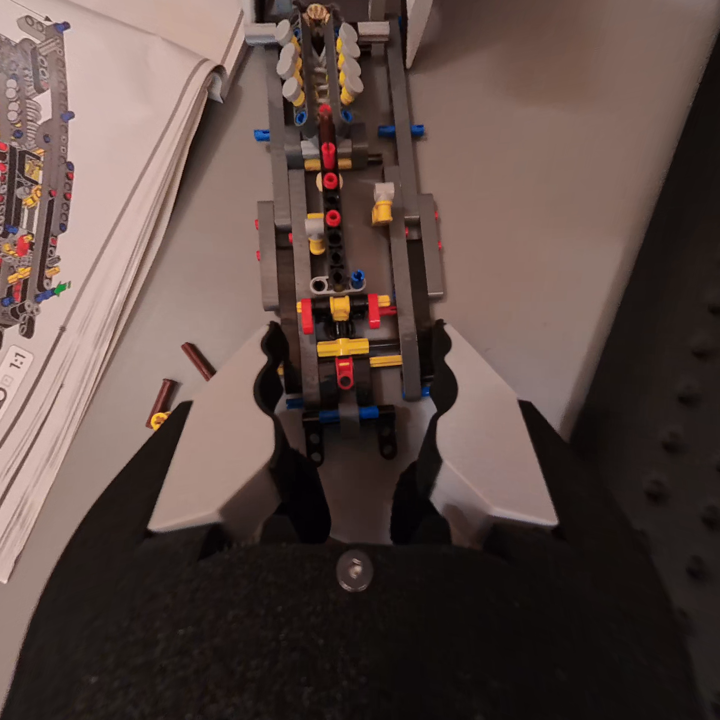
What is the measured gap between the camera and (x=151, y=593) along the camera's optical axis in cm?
5.0

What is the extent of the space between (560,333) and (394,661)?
0.518ft

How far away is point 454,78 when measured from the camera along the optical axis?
0.546ft

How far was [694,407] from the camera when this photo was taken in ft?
0.42

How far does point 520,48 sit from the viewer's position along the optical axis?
16.9 cm

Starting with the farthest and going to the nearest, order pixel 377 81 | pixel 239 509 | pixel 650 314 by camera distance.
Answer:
1. pixel 377 81
2. pixel 650 314
3. pixel 239 509

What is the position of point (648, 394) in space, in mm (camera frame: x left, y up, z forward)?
(-126, -15, 132)

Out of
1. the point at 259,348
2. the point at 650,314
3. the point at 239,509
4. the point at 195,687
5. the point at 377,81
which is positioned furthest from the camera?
the point at 377,81

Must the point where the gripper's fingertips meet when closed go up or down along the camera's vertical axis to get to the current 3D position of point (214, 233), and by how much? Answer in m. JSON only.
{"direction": "up", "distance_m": 0.051}

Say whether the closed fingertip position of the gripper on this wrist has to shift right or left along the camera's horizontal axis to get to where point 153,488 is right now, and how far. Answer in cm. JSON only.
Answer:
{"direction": "left", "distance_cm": 4.5}

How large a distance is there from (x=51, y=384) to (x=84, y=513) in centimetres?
6.3

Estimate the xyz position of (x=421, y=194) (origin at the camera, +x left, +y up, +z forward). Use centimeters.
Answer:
(-3.3, 8.8, 16.0)

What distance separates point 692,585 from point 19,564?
28.7cm

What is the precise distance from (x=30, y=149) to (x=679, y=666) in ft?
0.90

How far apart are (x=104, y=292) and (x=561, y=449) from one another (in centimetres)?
19.5

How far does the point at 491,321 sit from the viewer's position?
15.3 cm

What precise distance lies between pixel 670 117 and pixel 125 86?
0.938 feet

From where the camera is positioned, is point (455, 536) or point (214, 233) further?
point (214, 233)

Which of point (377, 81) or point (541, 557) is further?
point (377, 81)

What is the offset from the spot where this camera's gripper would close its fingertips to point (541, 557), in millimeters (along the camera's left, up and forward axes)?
(-33, -50, -98)

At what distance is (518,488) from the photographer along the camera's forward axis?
0.219ft

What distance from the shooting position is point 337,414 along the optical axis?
0.13m

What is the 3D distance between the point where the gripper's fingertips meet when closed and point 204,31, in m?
0.18

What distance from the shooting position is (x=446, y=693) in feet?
0.12

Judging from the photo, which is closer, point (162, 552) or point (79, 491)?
point (162, 552)

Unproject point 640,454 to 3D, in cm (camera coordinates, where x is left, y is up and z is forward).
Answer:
(-11.8, -4.0, 12.7)

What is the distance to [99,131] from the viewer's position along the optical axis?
14.8 centimetres
